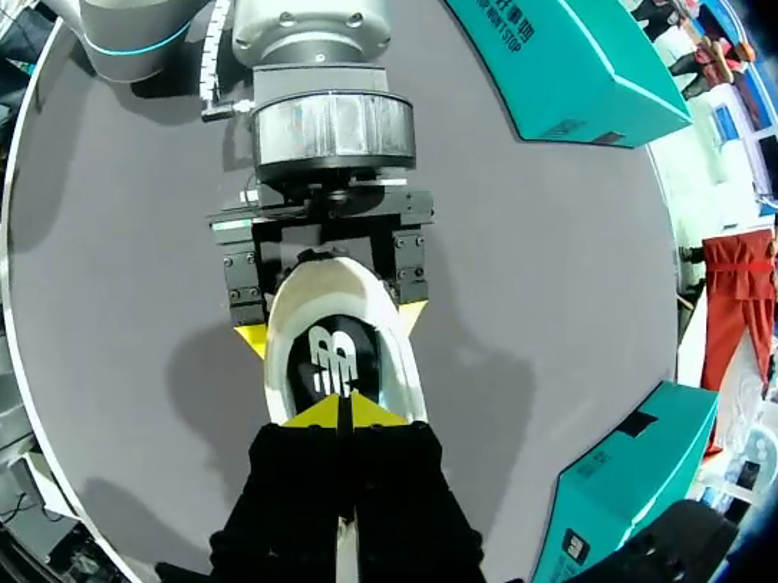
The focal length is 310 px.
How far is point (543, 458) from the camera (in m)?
0.252
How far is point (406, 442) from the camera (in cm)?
7.9
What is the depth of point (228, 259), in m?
0.168
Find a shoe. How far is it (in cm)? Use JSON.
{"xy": [336, 333], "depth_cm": 18.9}
